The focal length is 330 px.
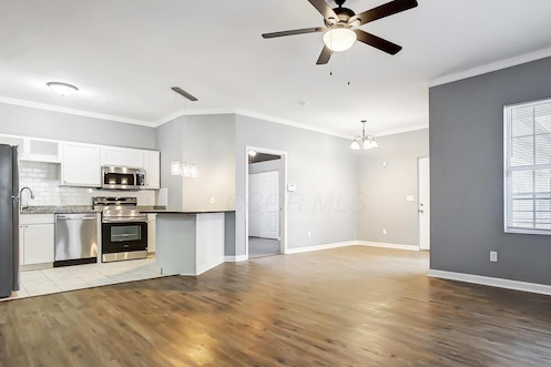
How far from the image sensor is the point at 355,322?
115 inches

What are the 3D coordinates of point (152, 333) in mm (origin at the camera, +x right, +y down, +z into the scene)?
(-1017, 1251, 2772)

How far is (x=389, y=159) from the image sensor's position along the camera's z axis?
7.95m

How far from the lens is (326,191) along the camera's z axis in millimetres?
7868

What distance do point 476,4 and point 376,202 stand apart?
5637mm

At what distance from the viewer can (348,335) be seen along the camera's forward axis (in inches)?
103

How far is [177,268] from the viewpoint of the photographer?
16.4ft

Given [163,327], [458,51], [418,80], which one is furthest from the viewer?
[418,80]

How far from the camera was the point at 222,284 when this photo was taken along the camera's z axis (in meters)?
4.41

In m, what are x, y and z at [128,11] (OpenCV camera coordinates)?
(-1.35, -1.57, 3.25)

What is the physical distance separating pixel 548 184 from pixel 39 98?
760 centimetres

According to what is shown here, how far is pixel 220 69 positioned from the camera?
4.53 metres

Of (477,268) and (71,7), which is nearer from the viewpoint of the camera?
(71,7)

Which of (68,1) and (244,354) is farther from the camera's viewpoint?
(68,1)

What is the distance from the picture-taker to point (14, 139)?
5.84 metres

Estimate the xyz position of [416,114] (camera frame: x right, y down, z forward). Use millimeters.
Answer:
(2837, -1367, 6588)

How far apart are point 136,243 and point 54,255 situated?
1.26 meters

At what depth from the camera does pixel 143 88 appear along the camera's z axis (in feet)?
17.4

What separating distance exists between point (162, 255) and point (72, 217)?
6.35 feet

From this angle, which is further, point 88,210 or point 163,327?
point 88,210

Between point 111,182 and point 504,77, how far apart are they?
6719 millimetres

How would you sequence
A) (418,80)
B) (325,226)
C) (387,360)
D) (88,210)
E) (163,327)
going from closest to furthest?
(387,360) < (163,327) < (418,80) < (88,210) < (325,226)

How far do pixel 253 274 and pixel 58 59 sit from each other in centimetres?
376
